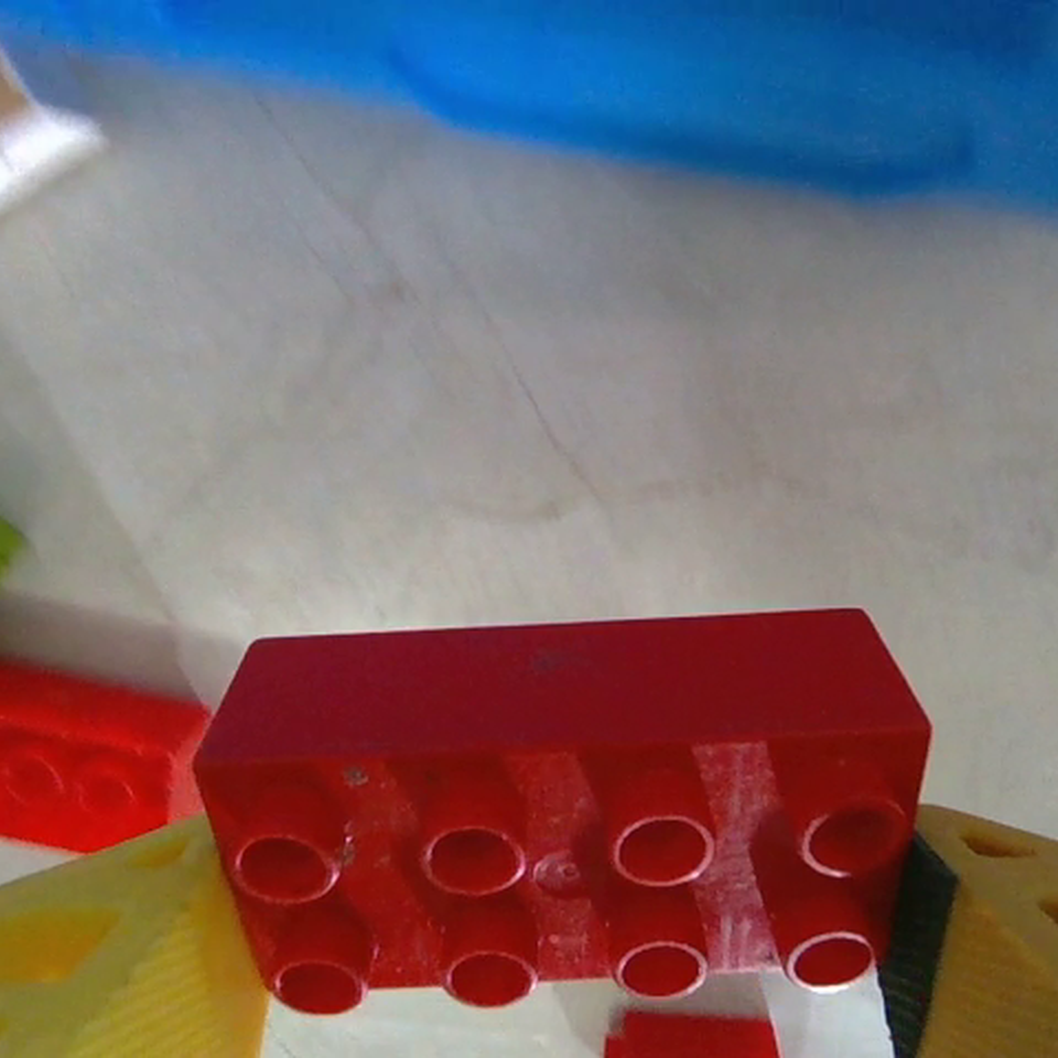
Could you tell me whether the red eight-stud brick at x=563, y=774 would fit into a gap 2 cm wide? no
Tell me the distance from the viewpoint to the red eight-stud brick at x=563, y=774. The red eight-stud brick at x=563, y=774 sits about 7.5 cm away.
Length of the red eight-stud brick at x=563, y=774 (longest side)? I'd put the red eight-stud brick at x=563, y=774 at 6.3 cm.
